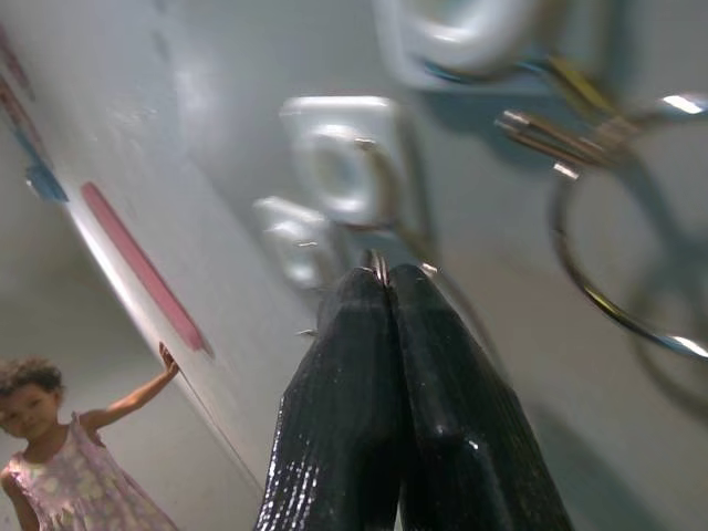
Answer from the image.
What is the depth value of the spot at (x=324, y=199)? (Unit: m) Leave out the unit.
0.137

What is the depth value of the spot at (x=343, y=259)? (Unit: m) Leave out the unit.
0.160

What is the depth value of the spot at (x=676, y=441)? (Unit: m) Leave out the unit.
0.092

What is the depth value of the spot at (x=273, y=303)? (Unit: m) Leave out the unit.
0.254

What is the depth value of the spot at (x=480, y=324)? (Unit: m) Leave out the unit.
0.121

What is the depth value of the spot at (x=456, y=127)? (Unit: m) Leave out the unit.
0.091

